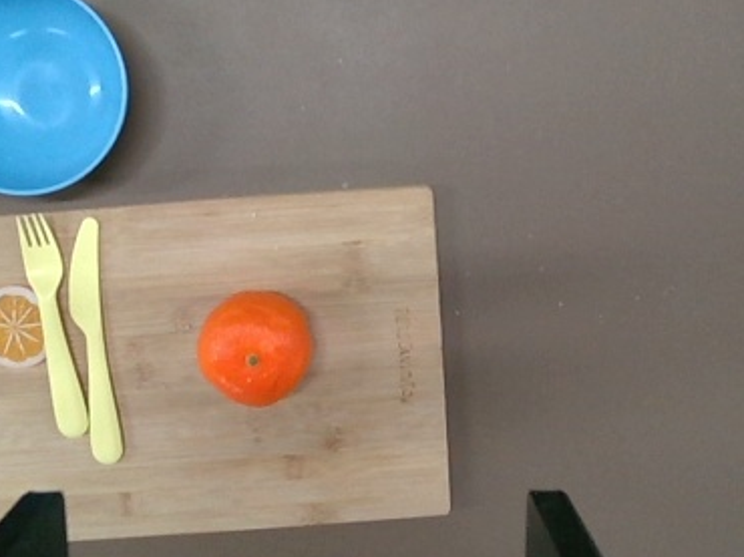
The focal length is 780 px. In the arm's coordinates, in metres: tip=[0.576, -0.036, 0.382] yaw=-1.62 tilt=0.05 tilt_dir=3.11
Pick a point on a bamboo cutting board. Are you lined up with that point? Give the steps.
Bamboo cutting board: at (352, 447)
Spot straight below the gripper: (333, 233)
Offset right in the image ≈ 0.009 m
Offset up in the image ≈ -0.151 m
Image right, in the arm's axes = (cos(yaw), sin(yaw)) = (cos(-1.62), sin(-1.62)) = (-0.049, -0.999)
Image up, in the arm's axes = (-sin(yaw), cos(yaw)) = (0.999, -0.049)
Move = offset right × image right + offset up × image up = 0.009 × (-0.049, -0.999) + (-0.151) × (0.999, -0.049) = (-0.151, -0.002) m
Target = tip + move = (0.576, -0.036) + (-0.151, -0.002) = (0.425, -0.038) m
Distance to move = √((-0.151)² + (-0.002)²) = 0.151 m
Lined up (within 0.02 m)? 0.151 ≥ 0.02, so no
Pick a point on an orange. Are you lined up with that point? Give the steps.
Orange: at (254, 340)
Spot straight below the gripper: (333, 233)
Offset right in the image ≈ -0.048 m
Offset up in the image ≈ -0.055 m
Image right, in the arm's axes = (cos(yaw), sin(yaw)) = (cos(-1.62), sin(-1.62)) = (-0.049, -0.999)
Image up, in the arm's axes = (-sin(yaw), cos(yaw)) = (0.999, -0.049)
Move = offset right × image right + offset up × image up = -0.048 × (-0.049, -0.999) + (-0.055) × (0.999, -0.049) = (-0.053, 0.051) m
Target = tip + move = (0.576, -0.036) + (-0.053, 0.051) = (0.523, 0.015) m
Distance to move = √((-0.053)² + 0.051²) = 0.074 m
Lined up (within 0.02 m)? 0.074 ≥ 0.02, so no
